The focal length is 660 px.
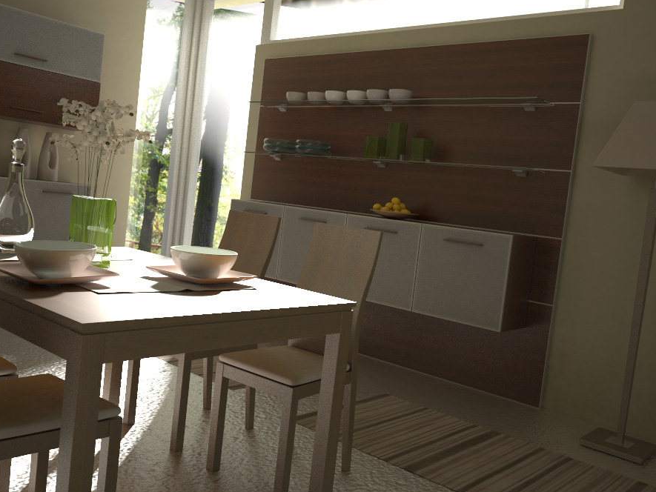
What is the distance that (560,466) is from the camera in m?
3.09

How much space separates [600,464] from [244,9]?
481 cm

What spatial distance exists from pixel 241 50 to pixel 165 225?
73.0 inches

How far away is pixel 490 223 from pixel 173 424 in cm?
242

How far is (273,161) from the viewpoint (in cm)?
554

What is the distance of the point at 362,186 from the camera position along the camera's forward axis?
194 inches

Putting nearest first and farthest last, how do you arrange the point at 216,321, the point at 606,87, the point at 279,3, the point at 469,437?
the point at 216,321 < the point at 469,437 < the point at 606,87 < the point at 279,3

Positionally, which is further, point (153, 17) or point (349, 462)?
point (153, 17)

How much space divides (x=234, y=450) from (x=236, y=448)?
0.02 m

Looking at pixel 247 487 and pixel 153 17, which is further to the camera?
pixel 153 17

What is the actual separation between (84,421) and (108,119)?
1.15m

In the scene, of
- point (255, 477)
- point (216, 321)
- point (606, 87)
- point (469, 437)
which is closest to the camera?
point (216, 321)

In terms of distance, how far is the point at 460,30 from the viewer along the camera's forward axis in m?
4.45

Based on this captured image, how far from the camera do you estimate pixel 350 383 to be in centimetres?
269

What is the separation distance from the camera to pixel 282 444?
2.39 metres

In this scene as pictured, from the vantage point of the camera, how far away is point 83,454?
1.53m

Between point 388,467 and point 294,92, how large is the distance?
3.15 metres

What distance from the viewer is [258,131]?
567cm

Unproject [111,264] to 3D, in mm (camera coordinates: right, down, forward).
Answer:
(-816, 71, 2473)

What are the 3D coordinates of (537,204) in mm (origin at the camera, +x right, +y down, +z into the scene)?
(1284, -257, 4043)

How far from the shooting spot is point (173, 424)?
9.09ft

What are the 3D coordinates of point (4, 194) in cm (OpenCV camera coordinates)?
(-119, -19, 241)

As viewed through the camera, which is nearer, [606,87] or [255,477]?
[255,477]
